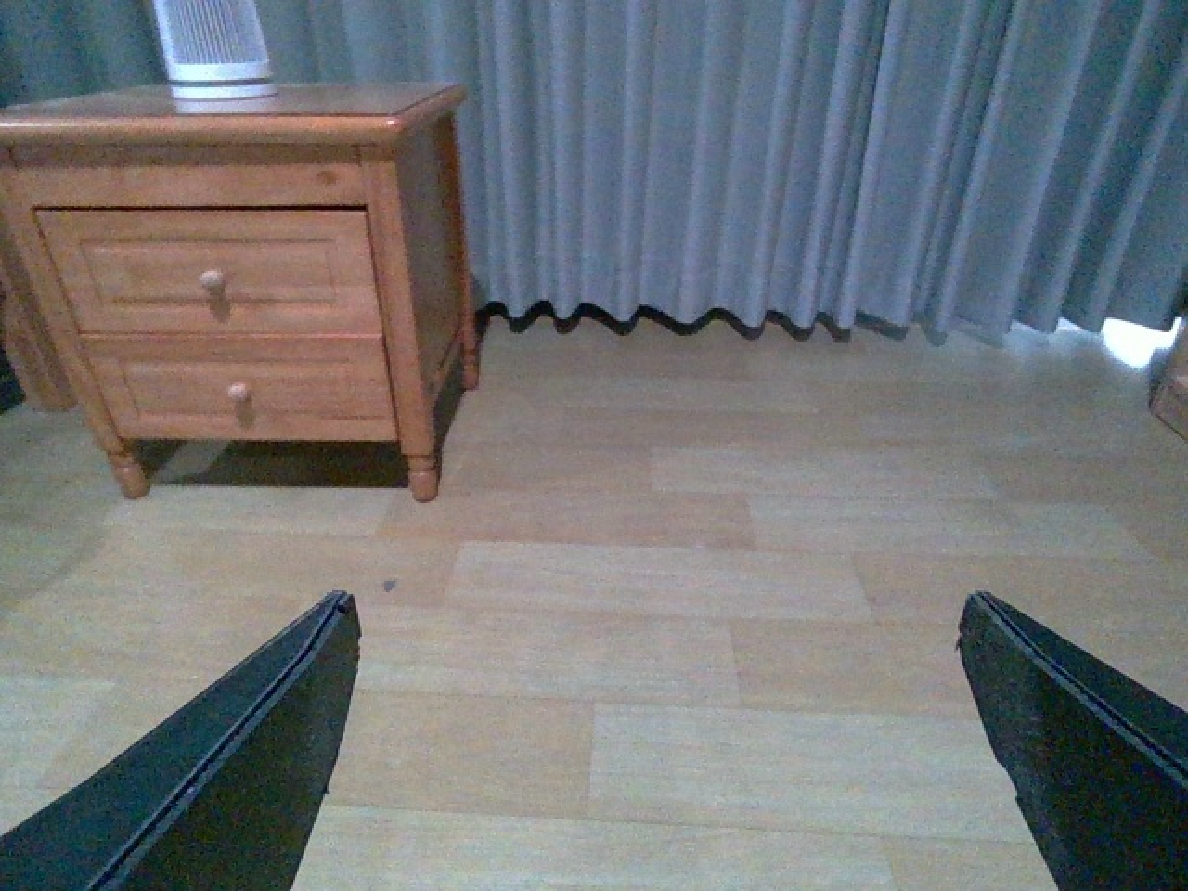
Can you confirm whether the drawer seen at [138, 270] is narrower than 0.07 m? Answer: No
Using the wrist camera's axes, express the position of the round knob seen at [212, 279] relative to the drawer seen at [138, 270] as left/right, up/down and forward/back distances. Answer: 0.084 m to the right, then 0.011 m down, then 0.004 m back
